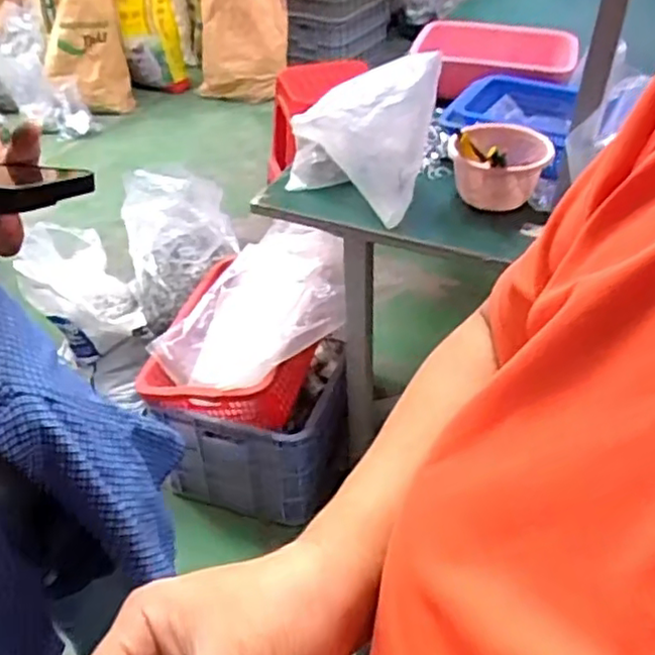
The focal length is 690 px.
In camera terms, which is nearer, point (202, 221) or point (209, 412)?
point (209, 412)

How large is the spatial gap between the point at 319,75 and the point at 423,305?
0.663 metres

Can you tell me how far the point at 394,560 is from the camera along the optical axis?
259 millimetres

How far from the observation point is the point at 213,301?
1.448 m

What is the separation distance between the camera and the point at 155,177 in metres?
1.446

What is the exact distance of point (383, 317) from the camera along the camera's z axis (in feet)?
5.923

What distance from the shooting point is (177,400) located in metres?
1.262

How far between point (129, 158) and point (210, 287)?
2.975ft

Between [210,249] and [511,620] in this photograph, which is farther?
[210,249]

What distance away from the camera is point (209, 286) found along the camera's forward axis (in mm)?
1463

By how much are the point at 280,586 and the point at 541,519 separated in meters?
0.101

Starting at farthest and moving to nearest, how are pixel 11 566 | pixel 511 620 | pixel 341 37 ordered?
pixel 341 37, pixel 11 566, pixel 511 620

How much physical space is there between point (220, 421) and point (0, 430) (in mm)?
789

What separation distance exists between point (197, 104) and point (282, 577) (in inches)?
92.76

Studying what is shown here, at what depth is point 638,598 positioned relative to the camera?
17.1 cm

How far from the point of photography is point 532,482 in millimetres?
216

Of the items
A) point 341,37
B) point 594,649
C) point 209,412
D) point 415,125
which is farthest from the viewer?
point 341,37

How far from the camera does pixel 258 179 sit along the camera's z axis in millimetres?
2361

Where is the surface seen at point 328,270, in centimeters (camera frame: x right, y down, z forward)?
(0.1, -11.1, 134.7)

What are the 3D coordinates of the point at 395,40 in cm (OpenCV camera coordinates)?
(24.3, -103.5, 249.3)

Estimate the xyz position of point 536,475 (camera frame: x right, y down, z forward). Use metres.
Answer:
(0.065, 0.046, 0.216)

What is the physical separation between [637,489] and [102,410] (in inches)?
21.28

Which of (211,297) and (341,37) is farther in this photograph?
(341,37)
